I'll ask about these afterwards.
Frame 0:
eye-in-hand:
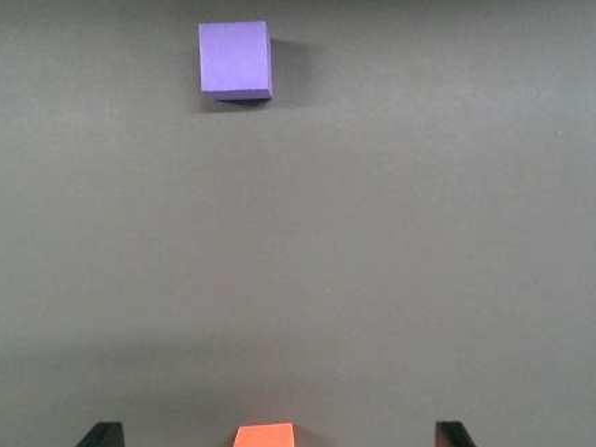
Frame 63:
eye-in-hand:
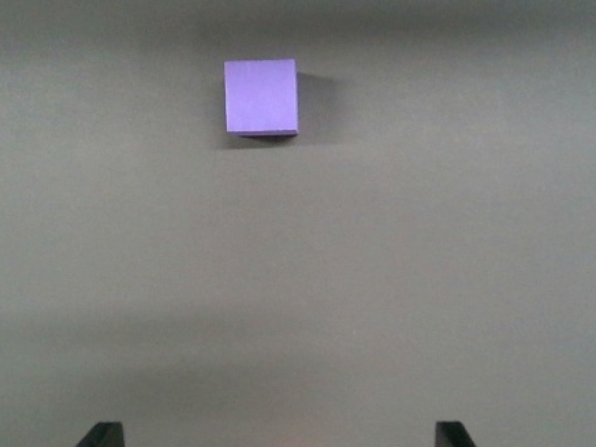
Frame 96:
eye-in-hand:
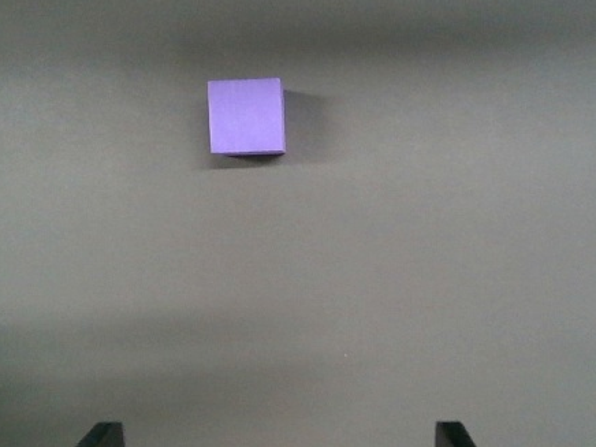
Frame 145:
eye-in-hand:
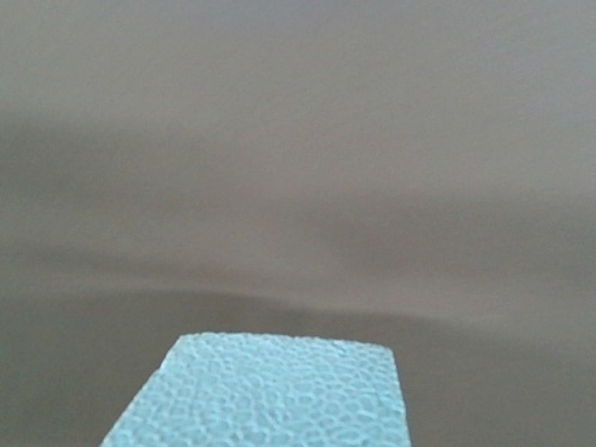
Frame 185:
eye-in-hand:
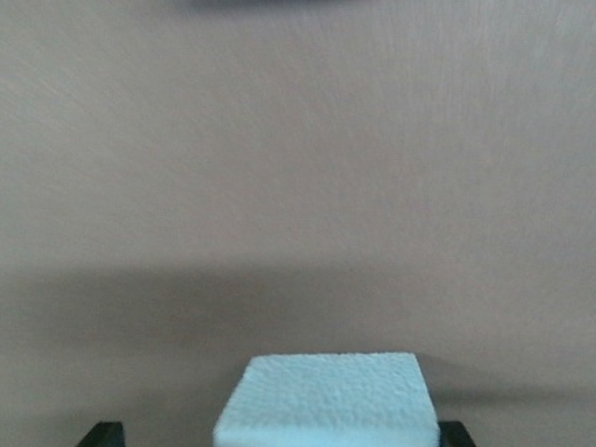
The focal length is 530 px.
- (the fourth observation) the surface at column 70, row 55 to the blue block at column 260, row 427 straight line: 14.4 cm
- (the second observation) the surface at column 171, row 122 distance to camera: 53.0 cm
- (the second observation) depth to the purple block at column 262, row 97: 46.2 cm
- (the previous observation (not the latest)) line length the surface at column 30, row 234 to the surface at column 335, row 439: 15.0 cm
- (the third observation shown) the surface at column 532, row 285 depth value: 51.8 cm
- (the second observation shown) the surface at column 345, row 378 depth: 54.8 cm
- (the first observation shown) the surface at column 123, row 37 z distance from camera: 55.1 cm
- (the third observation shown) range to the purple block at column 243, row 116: 44.8 cm
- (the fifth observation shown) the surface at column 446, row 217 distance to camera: 18.9 cm
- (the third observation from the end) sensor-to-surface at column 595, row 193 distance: 51.0 cm
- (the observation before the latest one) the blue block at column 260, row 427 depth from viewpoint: 10.4 cm
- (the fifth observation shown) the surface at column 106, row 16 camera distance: 19.2 cm
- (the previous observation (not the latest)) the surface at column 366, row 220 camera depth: 20.0 cm
